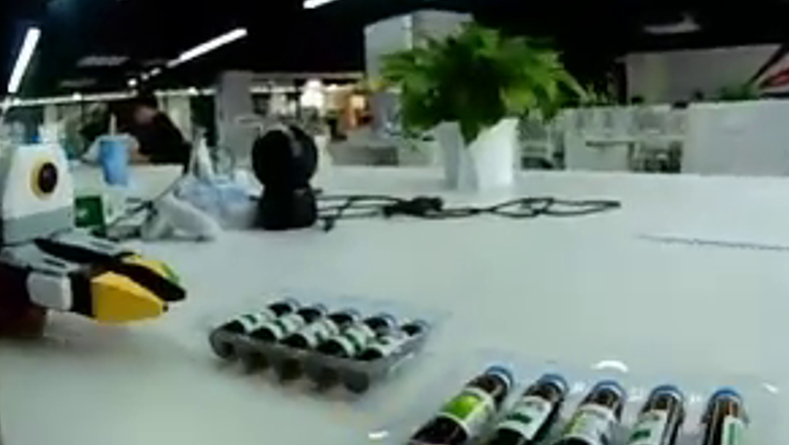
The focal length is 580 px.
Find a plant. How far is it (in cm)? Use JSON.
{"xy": [470, 80], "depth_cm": 101.9}
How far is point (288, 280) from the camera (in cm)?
48.2
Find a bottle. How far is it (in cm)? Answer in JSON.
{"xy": [584, 440], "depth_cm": 17.9}
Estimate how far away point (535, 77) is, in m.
1.025
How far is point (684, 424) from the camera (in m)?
0.211
